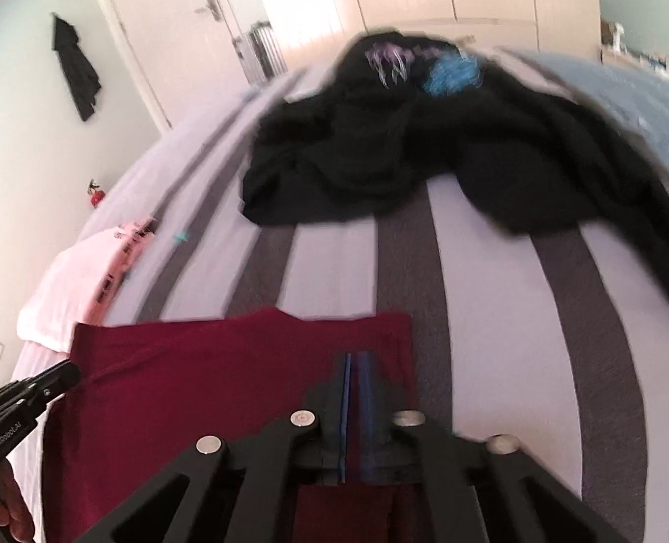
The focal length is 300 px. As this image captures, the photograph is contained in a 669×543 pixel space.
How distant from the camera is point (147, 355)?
16.4 cm

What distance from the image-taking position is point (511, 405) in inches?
4.17

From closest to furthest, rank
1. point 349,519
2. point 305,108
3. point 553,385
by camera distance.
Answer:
1. point 349,519
2. point 553,385
3. point 305,108

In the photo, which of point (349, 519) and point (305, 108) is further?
point (305, 108)

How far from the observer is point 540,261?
0.145m

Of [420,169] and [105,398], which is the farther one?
[420,169]

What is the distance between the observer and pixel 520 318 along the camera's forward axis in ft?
0.427

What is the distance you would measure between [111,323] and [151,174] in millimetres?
355

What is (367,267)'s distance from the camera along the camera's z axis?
0.598ft

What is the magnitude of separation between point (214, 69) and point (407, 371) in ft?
7.104

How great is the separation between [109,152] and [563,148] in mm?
2249

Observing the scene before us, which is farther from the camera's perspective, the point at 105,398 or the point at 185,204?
the point at 185,204

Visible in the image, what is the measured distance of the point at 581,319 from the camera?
11.6cm

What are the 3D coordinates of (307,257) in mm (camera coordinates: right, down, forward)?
(-18, -10, 203)

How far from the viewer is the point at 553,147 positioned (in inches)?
5.80

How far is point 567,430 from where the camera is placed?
0.287ft

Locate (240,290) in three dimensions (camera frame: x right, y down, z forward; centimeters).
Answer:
(-6.5, 1.3, 20.0)

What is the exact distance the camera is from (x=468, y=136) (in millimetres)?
181

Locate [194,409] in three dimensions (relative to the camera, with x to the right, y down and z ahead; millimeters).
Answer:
(-71, 68, 128)

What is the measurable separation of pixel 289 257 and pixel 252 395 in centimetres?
10.6

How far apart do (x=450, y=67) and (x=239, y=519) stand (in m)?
0.400

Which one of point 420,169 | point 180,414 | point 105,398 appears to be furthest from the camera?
point 420,169

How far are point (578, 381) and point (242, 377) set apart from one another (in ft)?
0.525
